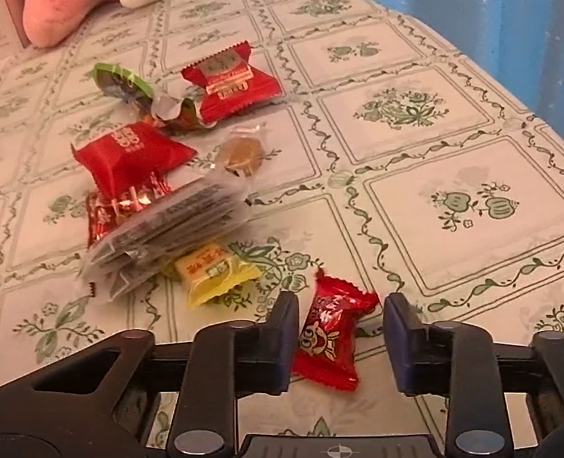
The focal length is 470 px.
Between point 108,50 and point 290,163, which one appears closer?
point 290,163

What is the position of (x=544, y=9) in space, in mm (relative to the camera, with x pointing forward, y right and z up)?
(770, 510, 428)

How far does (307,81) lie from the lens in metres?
0.314

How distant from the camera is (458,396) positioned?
68mm

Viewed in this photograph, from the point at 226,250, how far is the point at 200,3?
37.4cm

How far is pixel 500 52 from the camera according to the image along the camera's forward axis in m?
0.817

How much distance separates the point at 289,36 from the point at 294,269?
233 mm

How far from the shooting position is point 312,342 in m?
0.162

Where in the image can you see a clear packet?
[167, 224]

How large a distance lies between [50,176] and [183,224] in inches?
6.09

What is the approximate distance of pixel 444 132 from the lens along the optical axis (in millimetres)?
247

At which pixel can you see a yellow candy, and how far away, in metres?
(212, 269), 0.195 metres

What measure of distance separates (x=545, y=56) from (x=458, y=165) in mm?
848

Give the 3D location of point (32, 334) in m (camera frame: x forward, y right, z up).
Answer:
(0.208, -0.122, -0.053)

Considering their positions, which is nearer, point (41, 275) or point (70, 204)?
point (41, 275)

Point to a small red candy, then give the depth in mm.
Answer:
[331, 339], 162 mm

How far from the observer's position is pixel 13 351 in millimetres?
203

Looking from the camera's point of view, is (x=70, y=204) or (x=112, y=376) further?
(x=70, y=204)

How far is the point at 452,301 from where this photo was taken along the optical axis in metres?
0.176

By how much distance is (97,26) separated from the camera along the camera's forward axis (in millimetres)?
505
